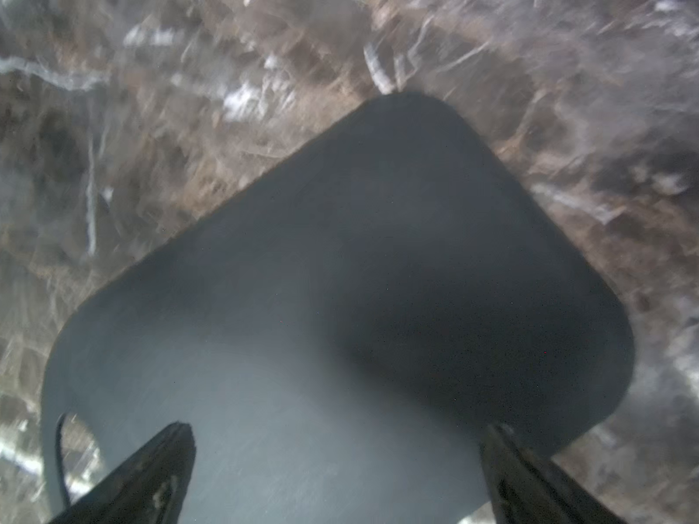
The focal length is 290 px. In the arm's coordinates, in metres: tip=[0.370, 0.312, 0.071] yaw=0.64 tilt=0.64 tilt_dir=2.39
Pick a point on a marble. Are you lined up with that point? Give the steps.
Marble: at (102, 115)
Going straight down, the gripper lands at: (348, 391)
Offset right in the picture ≈ -0.178 m
Offset up in the picture ≈ 0.168 m
Picture right, in the arm's axes = (cos(yaw), sin(yaw)) = (cos(0.64), sin(0.64)) = (0.802, 0.597)
Picture up, in the arm's axes = (-sin(yaw), cos(yaw)) = (-0.597, 0.802)
Move = offset right * picture right + offset up * picture up = -0.178 * (0.802, 0.597) + 0.168 * (-0.597, 0.802) = (-0.243, 0.028) m
Goal = tip + move = (0.370, 0.312) + (-0.243, 0.028) = (0.127, 0.340) m
Length of the move = sqrt((-0.243)^2 + 0.028^2) = 0.245 m
Lined up (within 0.02 m)? 0.245 >= 0.02, so no
